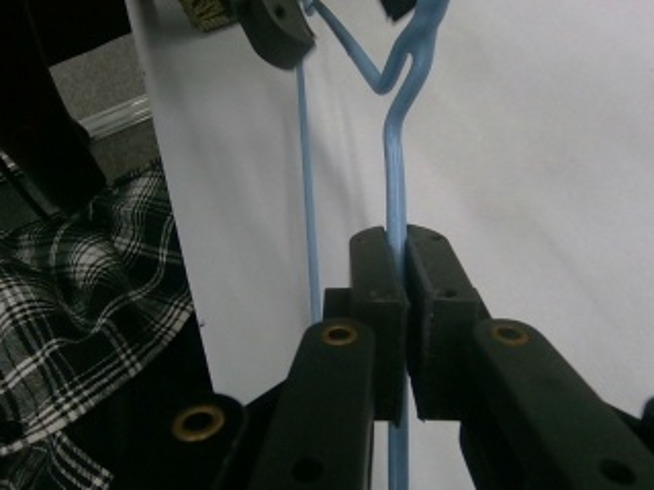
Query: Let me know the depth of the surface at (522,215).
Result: 22.2 centimeters
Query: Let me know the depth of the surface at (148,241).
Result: 34.7 centimeters
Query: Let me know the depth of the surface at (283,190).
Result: 25.5 centimeters
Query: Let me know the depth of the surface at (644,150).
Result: 22.5 centimeters
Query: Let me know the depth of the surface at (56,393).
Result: 23.3 centimeters
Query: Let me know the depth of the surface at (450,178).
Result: 23.9 centimeters
